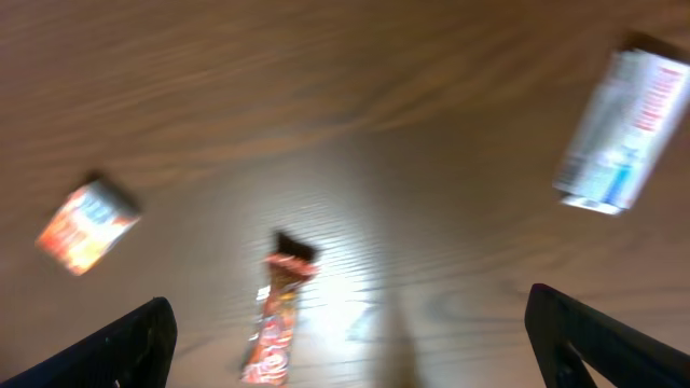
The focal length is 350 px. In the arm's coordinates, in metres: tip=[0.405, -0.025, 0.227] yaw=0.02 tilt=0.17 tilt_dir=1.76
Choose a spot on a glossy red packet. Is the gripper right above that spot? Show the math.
Glossy red packet: at (97, 215)
Spot straight below the gripper: (351, 163)
Gap right in the image ≈ -0.230 m
Gap up in the image ≈ -0.042 m
Image right, in the arm's axes = (cos(yaw), sin(yaw)) = (cos(0.02), sin(0.02)) = (1.000, 0.020)
Image up, in the arm's axes = (-sin(yaw), cos(yaw)) = (-0.020, 1.000)
Move = gap right × image right + gap up × image up = -0.230 × (1.000, 0.020) + (-0.042) × (-0.020, 1.000) = (-0.229, -0.047) m
New position = tip + move = (0.405, -0.025) + (-0.229, -0.047) = (0.176, -0.072) m
Length of the move = √((-0.229)² + (-0.047)²) = 0.234 m
Lined up (within 0.02 m)? 0.234 ≥ 0.02, so no
